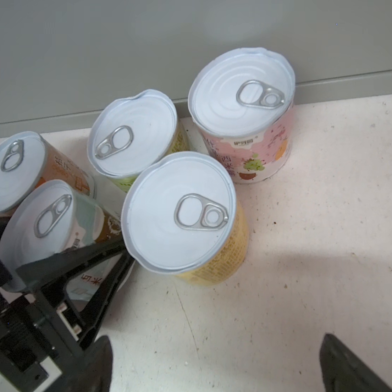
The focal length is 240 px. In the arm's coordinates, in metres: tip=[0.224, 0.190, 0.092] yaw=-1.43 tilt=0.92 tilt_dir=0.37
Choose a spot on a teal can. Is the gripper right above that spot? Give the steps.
Teal can: at (47, 221)
Spot straight below the gripper: (242, 338)
Gap right in the image ≈ -0.122 m
Gap up in the image ≈ 0.071 m
Image right, in the arm's axes = (cos(yaw), sin(yaw)) = (cos(-1.43), sin(-1.43)) = (0.140, -0.990)
Image up, in the arm's axes = (-sin(yaw), cos(yaw)) = (0.990, 0.140)
Move = gap right · image right + gap up · image up = -0.122 · (0.140, -0.990) + 0.071 · (0.990, 0.140) = (0.053, 0.131) m
New position = tip + move = (0.224, 0.190) + (0.053, 0.131) = (0.277, 0.321) m
Distance to move = √(0.053² + 0.131²) = 0.141 m
Lined up (within 0.02 m)? 0.141 ≥ 0.02, so no
